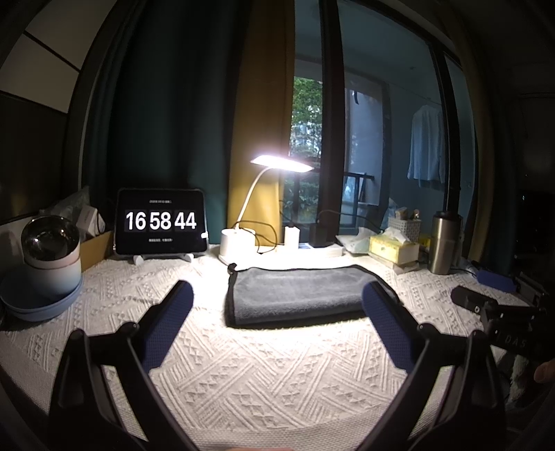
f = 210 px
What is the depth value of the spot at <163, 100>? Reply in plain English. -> Looks like 46.5 centimeters.
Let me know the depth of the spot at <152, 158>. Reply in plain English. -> Around 50.4 centimeters.
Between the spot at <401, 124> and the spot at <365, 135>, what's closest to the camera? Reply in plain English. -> The closer one is the spot at <401, 124>.
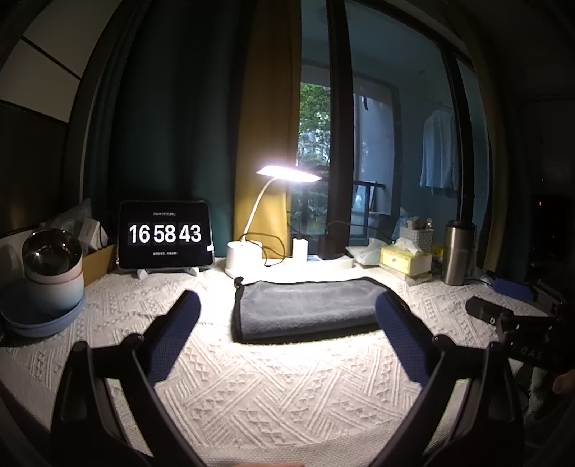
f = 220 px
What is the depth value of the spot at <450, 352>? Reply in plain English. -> Looks like 5.4 centimeters.
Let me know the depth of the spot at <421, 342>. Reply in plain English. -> Around 6.5 centimeters.
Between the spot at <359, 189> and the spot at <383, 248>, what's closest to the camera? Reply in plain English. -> The closer one is the spot at <383, 248>.
